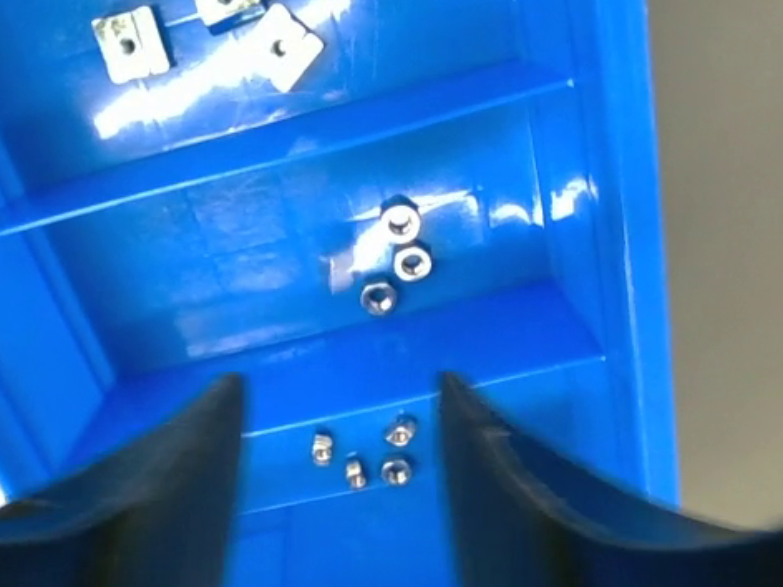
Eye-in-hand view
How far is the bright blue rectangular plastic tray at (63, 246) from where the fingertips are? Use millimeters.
145mm.
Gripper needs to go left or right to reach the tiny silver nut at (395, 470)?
Right.
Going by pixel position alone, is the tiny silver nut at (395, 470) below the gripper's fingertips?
Yes.
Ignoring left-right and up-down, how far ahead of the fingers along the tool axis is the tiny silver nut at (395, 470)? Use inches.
1.7in.
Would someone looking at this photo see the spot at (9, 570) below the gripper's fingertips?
Yes.
